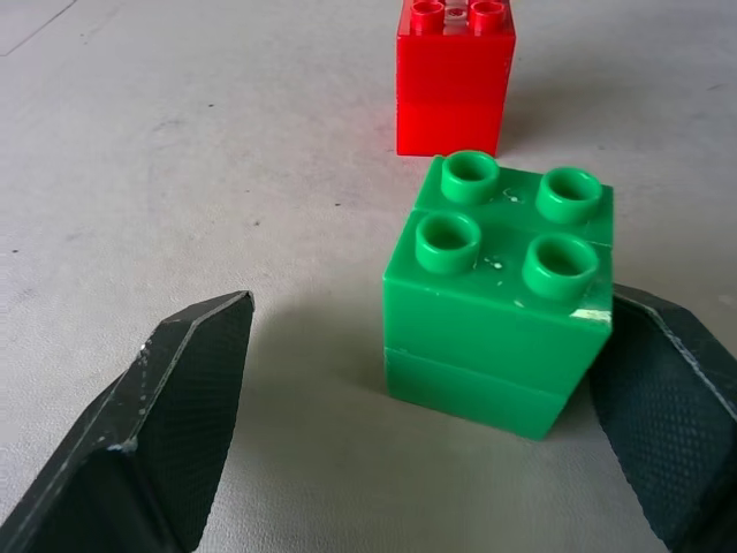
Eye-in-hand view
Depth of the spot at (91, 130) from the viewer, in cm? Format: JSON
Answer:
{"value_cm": 16.5}
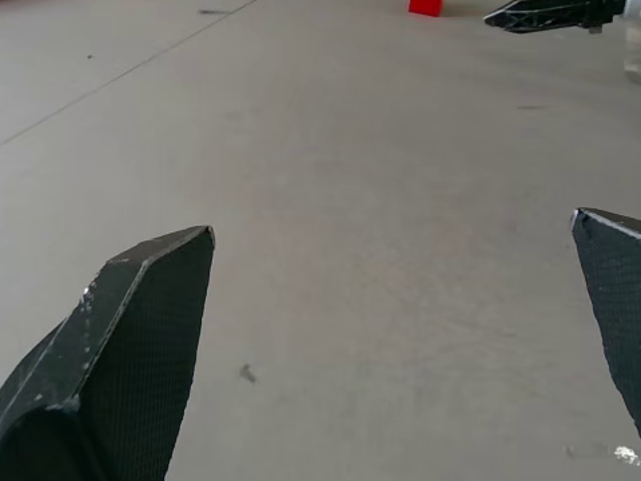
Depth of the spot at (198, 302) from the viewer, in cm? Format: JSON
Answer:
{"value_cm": 9.5}
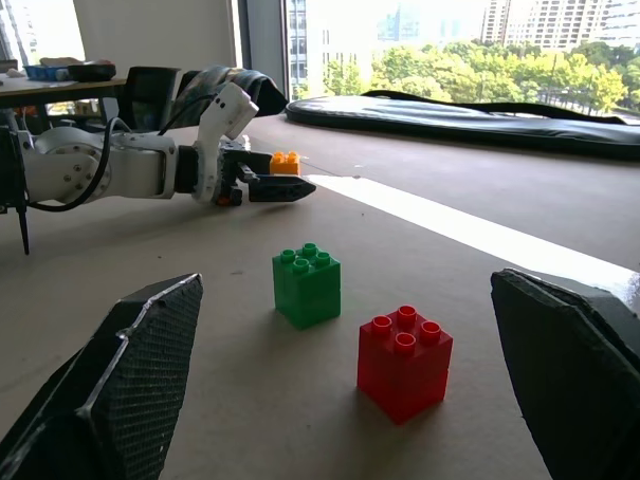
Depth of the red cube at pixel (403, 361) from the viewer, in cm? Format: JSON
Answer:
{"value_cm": 17.8}
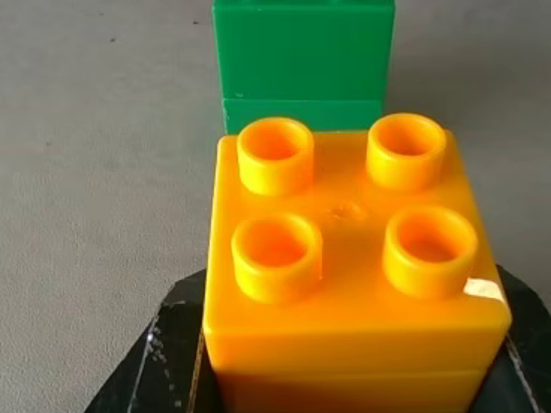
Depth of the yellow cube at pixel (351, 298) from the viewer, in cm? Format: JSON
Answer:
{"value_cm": 6.4}
